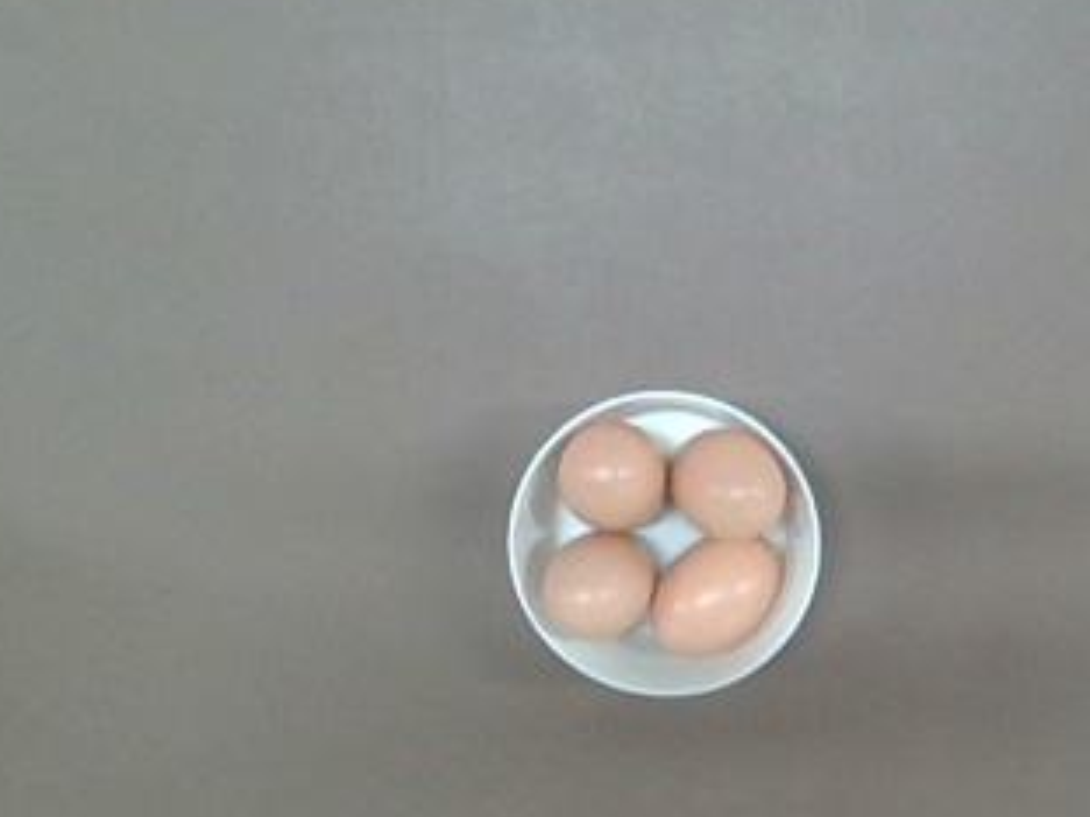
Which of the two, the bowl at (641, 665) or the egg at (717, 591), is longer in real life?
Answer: The bowl
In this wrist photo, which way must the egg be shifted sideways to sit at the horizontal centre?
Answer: Left
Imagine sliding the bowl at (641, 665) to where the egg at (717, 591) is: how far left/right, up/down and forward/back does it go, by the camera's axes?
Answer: Right 1.2 inches / up 1.2 inches / back 1.1 inches
